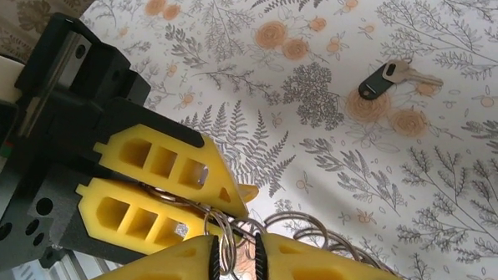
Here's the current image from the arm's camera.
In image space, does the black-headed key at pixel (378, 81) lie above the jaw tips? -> yes
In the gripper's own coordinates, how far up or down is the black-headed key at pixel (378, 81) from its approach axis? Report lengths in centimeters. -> 2.6 centimetres down
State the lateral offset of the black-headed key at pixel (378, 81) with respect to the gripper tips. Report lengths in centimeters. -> 14.6 centimetres to the right
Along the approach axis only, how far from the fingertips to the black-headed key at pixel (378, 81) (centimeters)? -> 24.1 centimetres
